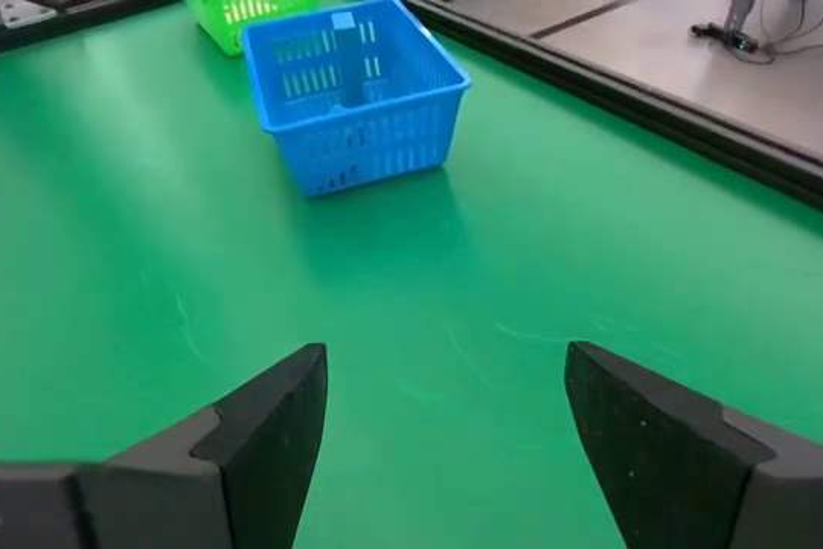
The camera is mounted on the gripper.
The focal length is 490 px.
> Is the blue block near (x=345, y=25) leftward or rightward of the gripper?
left
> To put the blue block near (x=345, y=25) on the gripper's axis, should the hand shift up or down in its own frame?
up
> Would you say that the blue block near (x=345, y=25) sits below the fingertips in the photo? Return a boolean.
false
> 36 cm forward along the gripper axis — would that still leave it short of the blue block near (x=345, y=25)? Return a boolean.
false
